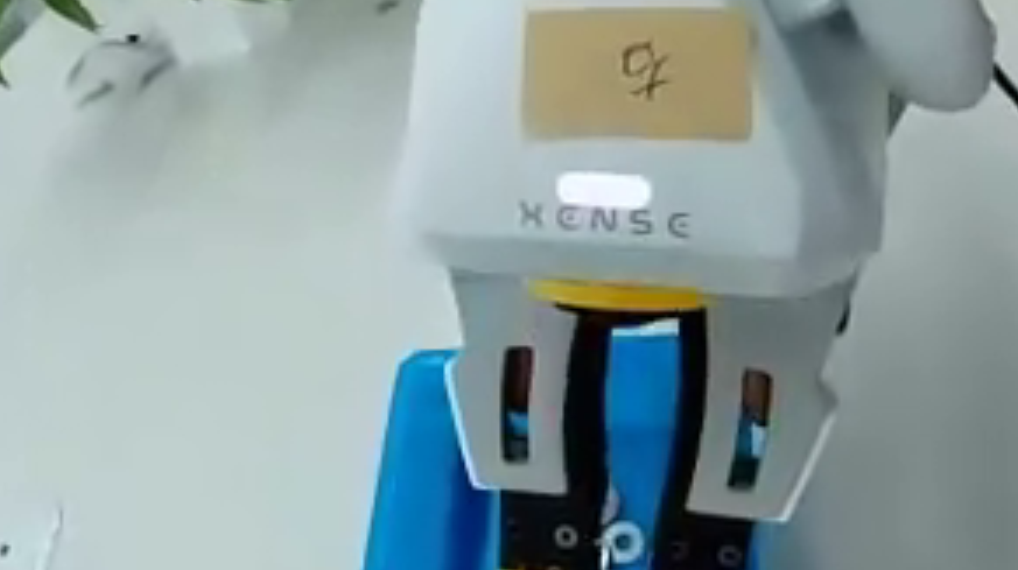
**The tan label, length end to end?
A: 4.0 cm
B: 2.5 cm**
B

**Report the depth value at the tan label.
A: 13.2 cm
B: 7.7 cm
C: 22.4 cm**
B

